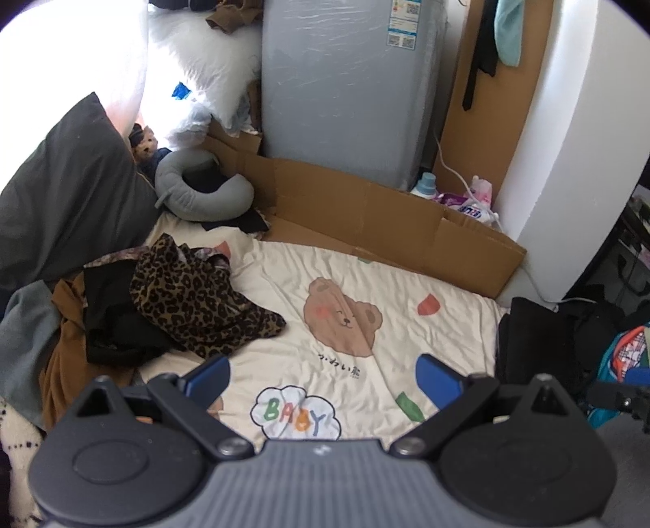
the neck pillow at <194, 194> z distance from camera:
28 in
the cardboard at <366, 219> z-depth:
32 in
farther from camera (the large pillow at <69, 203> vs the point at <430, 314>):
the point at <430, 314>
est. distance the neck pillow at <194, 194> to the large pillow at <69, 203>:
13 in
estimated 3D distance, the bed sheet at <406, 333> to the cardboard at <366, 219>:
13 in
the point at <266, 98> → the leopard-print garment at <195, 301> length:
22 in
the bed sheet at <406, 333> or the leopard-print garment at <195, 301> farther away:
the bed sheet
